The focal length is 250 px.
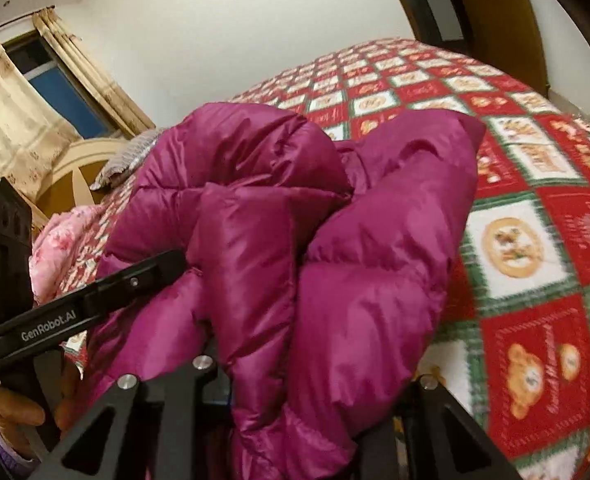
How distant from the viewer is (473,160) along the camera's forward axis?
3.58 inches

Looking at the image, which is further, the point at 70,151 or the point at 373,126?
the point at 70,151

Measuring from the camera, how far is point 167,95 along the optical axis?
1.589 meters

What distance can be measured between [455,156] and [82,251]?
3.433 feet

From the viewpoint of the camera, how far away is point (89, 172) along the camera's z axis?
1191 millimetres

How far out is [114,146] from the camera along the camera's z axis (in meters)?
1.384

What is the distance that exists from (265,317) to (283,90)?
0.883 meters

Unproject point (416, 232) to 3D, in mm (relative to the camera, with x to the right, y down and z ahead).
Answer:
(38, -3, 73)

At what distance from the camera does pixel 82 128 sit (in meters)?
1.199

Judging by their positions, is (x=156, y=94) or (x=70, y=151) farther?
(x=156, y=94)

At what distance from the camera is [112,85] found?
128.5 cm

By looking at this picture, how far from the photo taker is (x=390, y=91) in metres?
0.405

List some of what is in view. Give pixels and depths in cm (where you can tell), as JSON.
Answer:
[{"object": "headboard", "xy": [76, 169], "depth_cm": 109.9}, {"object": "curtained window", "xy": [56, 87]}]

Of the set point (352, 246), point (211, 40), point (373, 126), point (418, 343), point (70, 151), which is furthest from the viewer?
point (211, 40)

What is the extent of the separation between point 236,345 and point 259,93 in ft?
3.704

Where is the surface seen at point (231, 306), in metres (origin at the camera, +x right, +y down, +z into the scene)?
(-0.021, 0.022, 0.081)

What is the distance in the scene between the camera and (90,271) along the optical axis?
0.484 meters

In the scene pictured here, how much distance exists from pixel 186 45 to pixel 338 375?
2085mm
